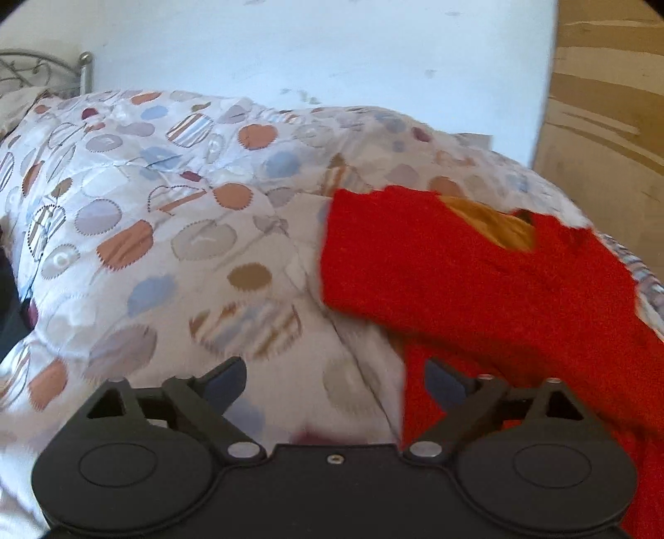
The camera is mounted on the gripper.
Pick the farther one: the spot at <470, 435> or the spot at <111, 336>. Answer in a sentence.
Measured from the camera, the farther of the spot at <470, 435> and the spot at <111, 336> is the spot at <111, 336>.
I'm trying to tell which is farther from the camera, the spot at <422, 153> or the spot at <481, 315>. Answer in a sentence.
Comparing how far the spot at <422, 153> and the spot at <481, 315> are from the camera, the farther is the spot at <422, 153>.
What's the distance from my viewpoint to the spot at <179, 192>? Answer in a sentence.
The distance between the lens and the spot at <179, 192> is 342 mm.
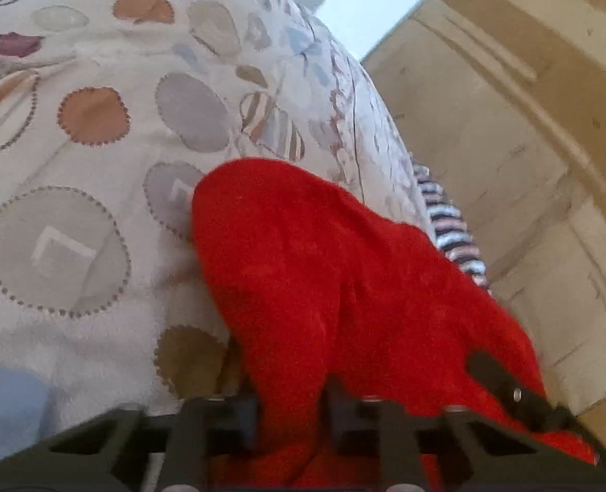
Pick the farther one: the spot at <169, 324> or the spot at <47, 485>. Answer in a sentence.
Measured from the camera, the farther of the spot at <169, 324> and the spot at <47, 485> is the spot at <169, 324>.
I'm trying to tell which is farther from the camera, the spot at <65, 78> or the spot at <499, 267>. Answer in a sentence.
Comparing how far the spot at <65, 78> and the spot at <499, 267> are from the camera, the farther is the spot at <499, 267>.
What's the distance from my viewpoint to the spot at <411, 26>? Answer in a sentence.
The distance between the lens and the spot at <411, 26> is 1193 mm.
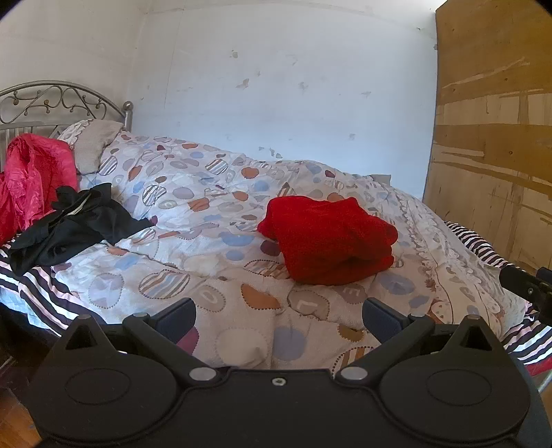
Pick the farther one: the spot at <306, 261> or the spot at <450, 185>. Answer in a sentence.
Measured from the camera, the farther of the spot at <306, 261> and the spot at <450, 185> is the spot at <450, 185>.
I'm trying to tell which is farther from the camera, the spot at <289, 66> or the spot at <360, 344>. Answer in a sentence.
Comparing how far the spot at <289, 66> and the spot at <360, 344> are from the camera, the farther is the spot at <289, 66>.
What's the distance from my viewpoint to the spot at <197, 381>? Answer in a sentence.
The distance between the lens and the spot at <197, 381> is 56 mm.
